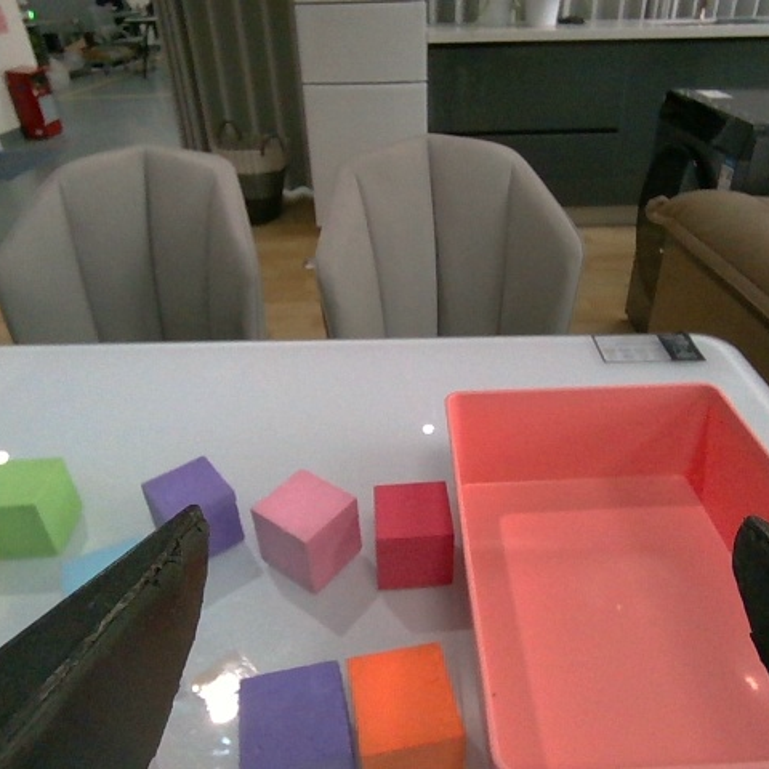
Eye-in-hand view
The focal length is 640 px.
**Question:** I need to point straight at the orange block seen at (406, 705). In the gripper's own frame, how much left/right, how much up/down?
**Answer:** The alignment correction needed for the orange block seen at (406, 705) in the gripper frame is 1.6 centimetres left and 27.8 centimetres down.

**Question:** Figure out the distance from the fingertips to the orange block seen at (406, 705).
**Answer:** From the end effector fingertips to the orange block seen at (406, 705) it is 31.9 centimetres.

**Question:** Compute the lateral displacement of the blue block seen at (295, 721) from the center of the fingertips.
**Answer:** Measured sideways from the fingers, the position of the blue block seen at (295, 721) is 7.8 centimetres left.

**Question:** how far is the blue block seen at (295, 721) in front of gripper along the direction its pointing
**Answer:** The blue block seen at (295, 721) lies ahead of the gripper tips, along the gripper axis, by 14.1 centimetres.

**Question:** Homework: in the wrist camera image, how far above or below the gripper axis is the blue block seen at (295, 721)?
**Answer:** Seen from the wrist camera, the blue block seen at (295, 721) sits off the gripper axis vertically, at 27.2 centimetres down.

